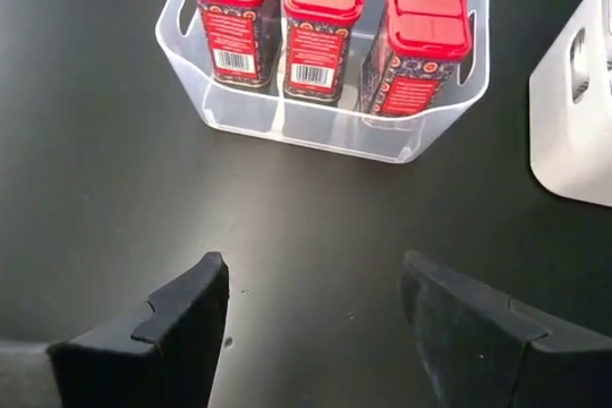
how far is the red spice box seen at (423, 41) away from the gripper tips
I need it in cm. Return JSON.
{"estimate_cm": 16.8}
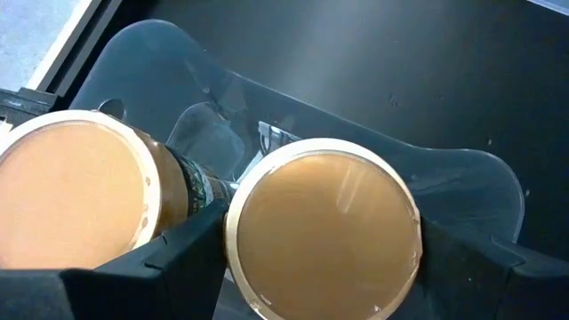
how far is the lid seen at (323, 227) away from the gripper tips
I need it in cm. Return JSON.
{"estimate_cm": 2.1}
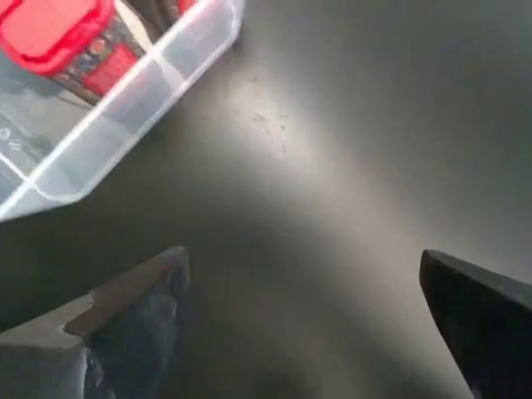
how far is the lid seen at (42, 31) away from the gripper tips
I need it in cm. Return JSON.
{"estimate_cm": 13.8}
